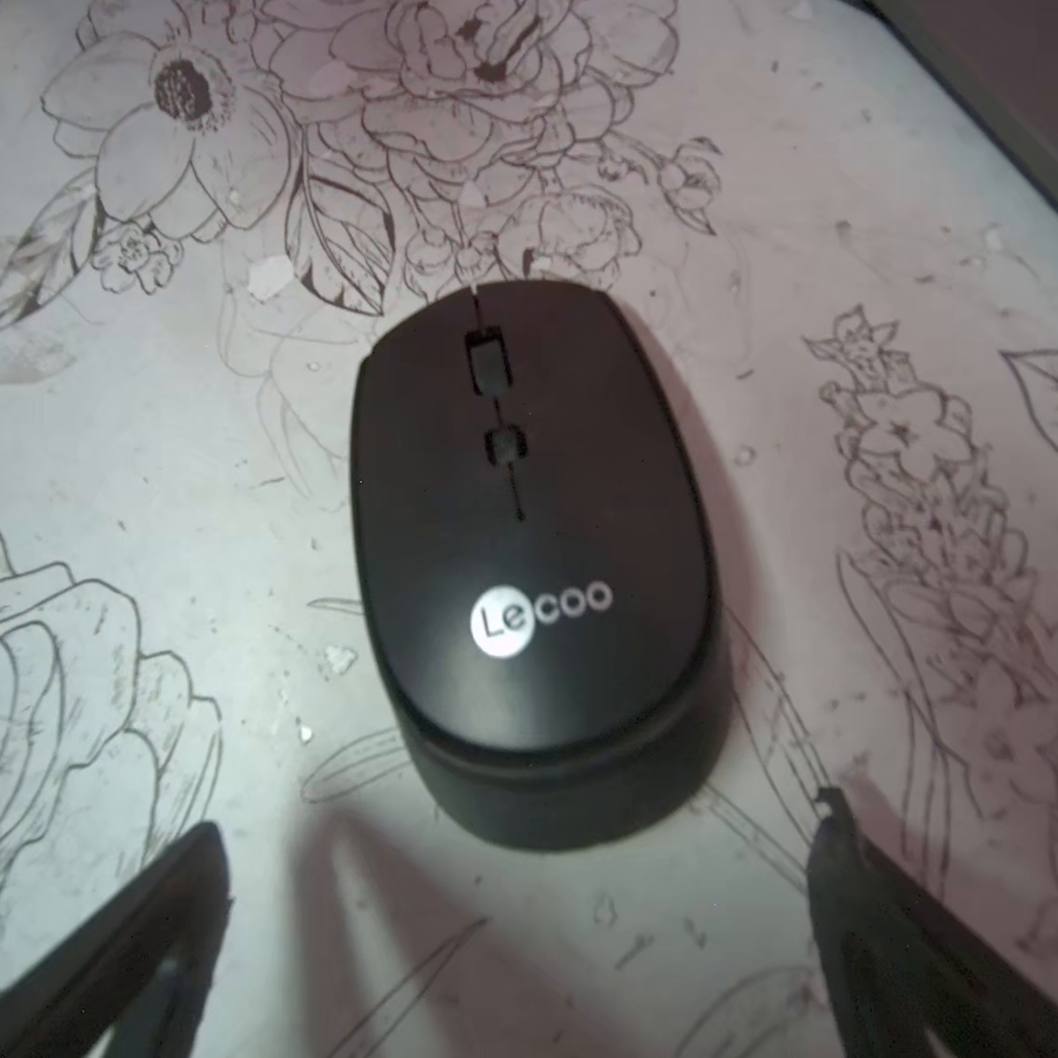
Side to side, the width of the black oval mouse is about 5.4 centimetres.
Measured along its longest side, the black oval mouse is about 9.5 centimetres.
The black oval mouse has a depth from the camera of 9.0 centimetres.
